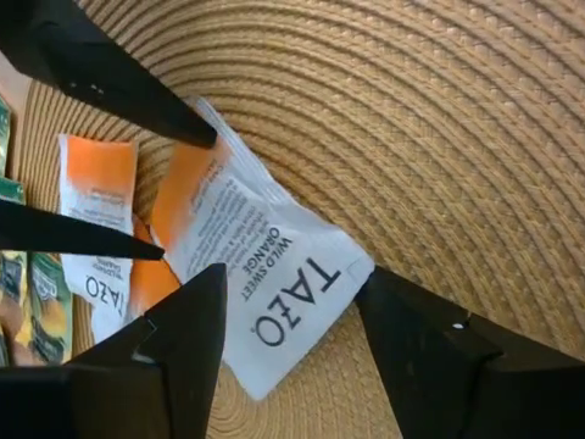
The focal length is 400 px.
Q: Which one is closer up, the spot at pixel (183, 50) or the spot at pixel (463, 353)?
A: spot at pixel (463, 353)
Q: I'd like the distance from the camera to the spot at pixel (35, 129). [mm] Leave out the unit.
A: 196
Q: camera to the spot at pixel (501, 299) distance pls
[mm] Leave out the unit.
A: 88
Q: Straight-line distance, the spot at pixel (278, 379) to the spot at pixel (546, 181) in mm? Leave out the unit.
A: 86
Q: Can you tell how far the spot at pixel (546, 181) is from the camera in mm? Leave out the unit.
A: 80
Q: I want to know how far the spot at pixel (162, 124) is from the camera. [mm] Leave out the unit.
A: 108
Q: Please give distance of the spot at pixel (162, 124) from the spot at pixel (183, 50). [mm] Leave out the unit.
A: 36
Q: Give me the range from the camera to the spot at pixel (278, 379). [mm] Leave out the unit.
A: 119
